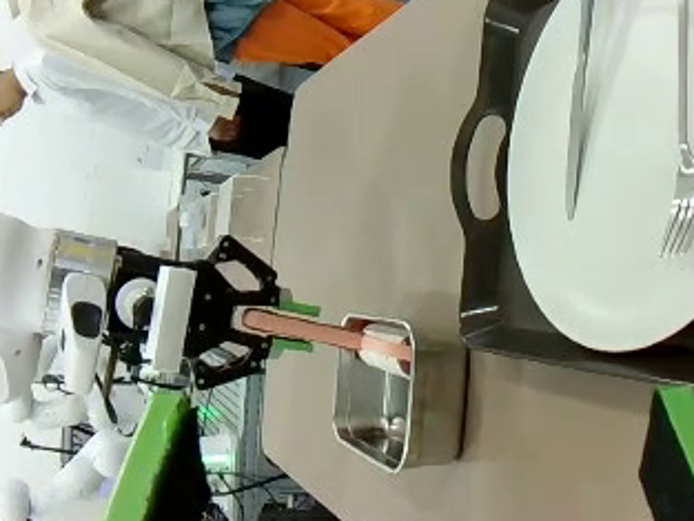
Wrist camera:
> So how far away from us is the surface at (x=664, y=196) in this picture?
Maybe 435 millimetres.
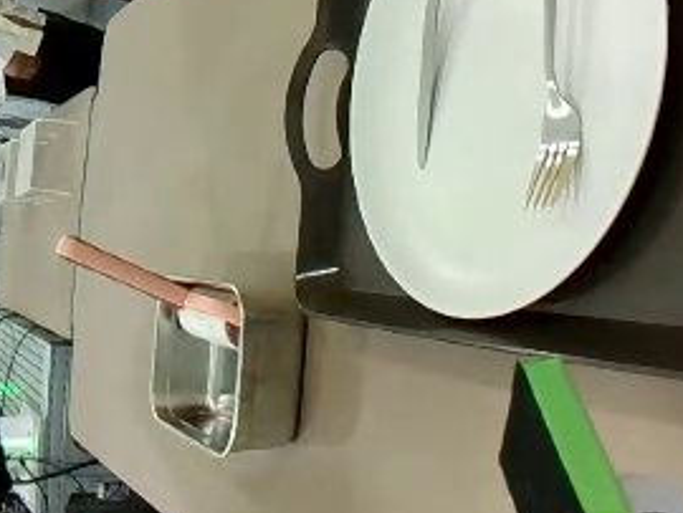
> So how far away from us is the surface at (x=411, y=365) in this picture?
Maybe 559 millimetres.
